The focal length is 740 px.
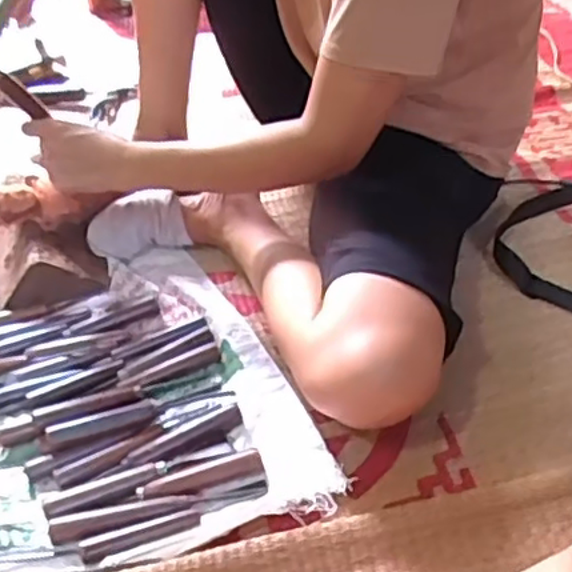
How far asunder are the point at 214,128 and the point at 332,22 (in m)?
0.54

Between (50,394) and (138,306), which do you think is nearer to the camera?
(50,394)

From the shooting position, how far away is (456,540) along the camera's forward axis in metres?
0.60

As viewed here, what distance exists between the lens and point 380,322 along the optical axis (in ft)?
2.02

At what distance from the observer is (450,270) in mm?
752

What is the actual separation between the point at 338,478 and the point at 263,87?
51.0cm

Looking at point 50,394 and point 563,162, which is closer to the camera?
point 50,394

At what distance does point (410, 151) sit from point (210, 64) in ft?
1.68

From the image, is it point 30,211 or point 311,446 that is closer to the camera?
point 311,446

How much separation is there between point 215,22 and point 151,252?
0.29m

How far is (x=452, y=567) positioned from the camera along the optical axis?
1.911 feet

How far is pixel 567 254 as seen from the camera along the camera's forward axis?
34.64 inches

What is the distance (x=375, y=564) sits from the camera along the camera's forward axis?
0.60m

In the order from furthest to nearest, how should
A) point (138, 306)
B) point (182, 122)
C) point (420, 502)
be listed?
1. point (182, 122)
2. point (138, 306)
3. point (420, 502)

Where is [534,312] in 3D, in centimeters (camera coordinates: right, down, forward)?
(27.6, 3.1, 81.4)

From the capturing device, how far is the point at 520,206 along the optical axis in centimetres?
95.0

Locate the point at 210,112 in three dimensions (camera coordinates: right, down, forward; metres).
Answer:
(-0.126, -0.289, 1.282)

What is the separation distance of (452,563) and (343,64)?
1.484 ft

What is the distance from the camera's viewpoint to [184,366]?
2.557 ft

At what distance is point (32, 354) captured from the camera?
0.80 meters

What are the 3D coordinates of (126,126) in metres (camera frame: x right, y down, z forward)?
(-0.250, -0.249, 1.205)

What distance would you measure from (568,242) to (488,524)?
420 mm

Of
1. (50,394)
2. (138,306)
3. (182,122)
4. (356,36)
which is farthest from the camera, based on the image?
(182,122)
